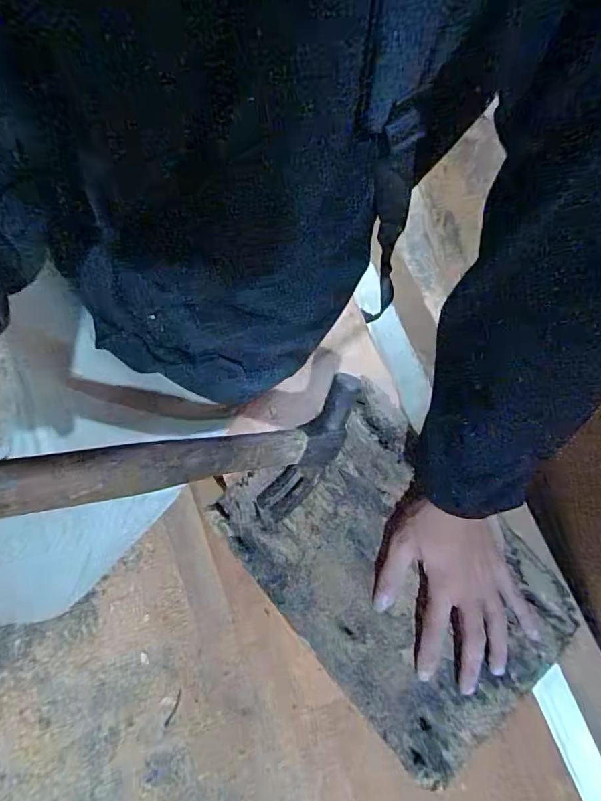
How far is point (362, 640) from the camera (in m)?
0.404
